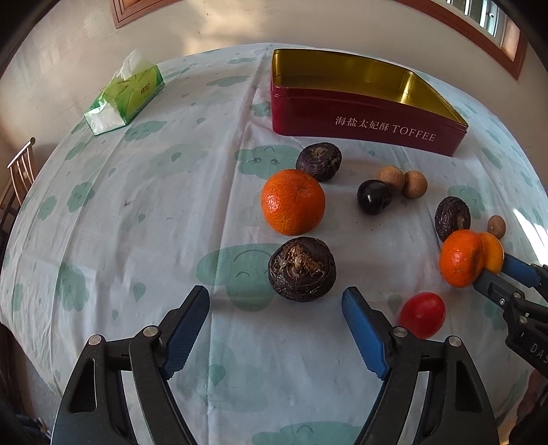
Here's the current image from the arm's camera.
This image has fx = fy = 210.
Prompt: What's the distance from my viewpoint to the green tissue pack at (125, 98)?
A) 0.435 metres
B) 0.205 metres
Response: B) 0.205 metres

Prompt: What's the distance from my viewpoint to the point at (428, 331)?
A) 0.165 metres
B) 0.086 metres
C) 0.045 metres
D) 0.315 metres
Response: B) 0.086 metres

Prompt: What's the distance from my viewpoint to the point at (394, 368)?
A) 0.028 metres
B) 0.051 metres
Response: B) 0.051 metres

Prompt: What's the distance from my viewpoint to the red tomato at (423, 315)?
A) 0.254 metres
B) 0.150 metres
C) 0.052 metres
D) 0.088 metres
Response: D) 0.088 metres

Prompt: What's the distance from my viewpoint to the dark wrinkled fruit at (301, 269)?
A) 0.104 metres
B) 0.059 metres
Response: A) 0.104 metres

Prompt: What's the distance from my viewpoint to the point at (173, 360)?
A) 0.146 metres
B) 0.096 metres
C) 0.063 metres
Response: C) 0.063 metres

